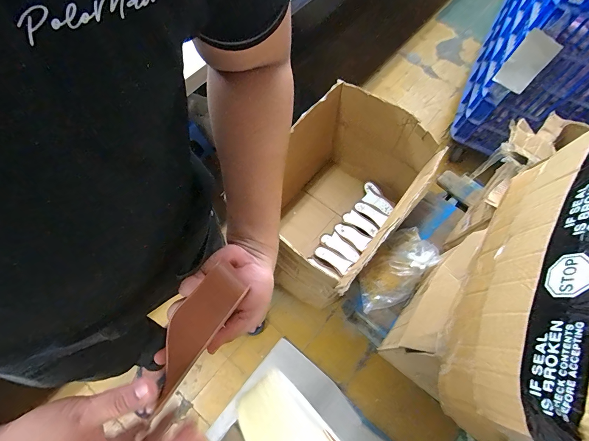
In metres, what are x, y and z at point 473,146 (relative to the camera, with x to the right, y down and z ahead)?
(0.796, -0.327, 1.403)

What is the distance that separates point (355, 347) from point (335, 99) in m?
0.92

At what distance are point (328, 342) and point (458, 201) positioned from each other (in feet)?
2.39

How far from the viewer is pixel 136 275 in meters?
0.43

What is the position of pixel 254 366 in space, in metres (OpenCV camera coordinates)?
(-0.154, 0.567, 1.225)

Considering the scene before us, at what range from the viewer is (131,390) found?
0.28 metres

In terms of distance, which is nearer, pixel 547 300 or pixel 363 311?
pixel 547 300

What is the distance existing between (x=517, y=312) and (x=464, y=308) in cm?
18.2

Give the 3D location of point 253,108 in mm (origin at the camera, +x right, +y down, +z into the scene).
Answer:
(-51, -138, 389)

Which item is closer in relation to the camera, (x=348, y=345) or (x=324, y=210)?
(x=348, y=345)

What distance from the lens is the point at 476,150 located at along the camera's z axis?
1.40 metres

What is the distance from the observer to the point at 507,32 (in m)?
1.26

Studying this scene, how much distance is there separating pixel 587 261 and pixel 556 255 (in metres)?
0.03

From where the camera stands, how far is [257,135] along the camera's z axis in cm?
39.6

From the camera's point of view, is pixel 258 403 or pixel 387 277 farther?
pixel 387 277

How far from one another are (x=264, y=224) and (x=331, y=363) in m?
0.96

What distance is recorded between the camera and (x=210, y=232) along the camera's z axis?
1.581 ft

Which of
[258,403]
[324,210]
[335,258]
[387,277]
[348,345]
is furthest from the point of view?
[324,210]

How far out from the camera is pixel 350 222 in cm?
140.2

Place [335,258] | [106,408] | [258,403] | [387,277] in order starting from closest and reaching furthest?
[106,408] < [258,403] < [387,277] < [335,258]

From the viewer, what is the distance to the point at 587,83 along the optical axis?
1.04m

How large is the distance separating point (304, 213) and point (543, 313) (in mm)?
1209

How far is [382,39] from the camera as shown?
143.5 centimetres
